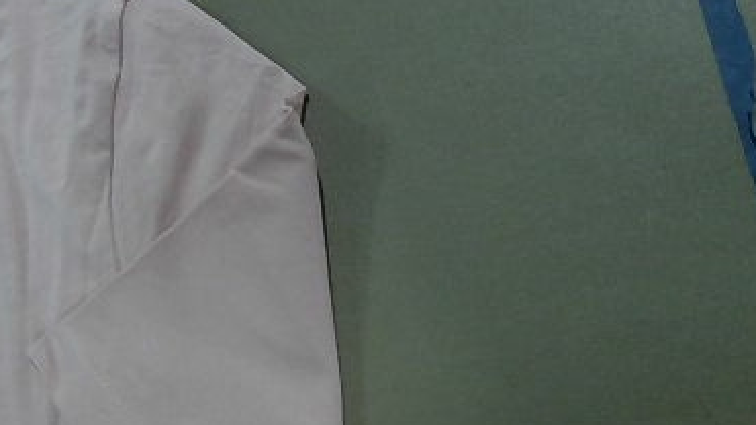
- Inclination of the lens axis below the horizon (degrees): 74 degrees
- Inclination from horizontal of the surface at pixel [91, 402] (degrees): 6 degrees
